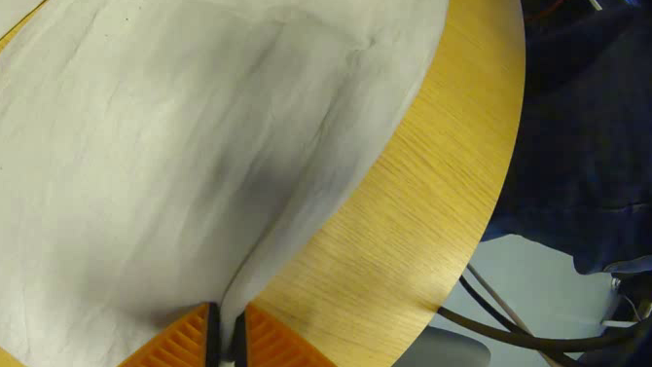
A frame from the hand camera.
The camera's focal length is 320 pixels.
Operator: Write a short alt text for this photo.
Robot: An orange-fingered gripper grasps the edge of a pale cloth on a round-edged wooden table.
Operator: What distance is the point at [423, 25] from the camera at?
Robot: 17.7 cm
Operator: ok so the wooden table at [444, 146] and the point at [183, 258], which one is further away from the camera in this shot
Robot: the wooden table at [444, 146]
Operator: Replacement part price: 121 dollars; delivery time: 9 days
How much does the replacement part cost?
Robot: The replacement part costs 121 dollars.
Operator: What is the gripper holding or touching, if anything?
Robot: The gripper is pinching the edge of a whitish cloth.
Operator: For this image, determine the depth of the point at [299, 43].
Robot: 14.8 cm
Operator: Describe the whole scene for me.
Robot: A gripper with orange fingers has hold of a whitish cloth spread over a wooden table with a curved edge. Beyond the table there is dark blue fabric that looks like someone's clothing. Dark cables run above a pale floor at the lower right.
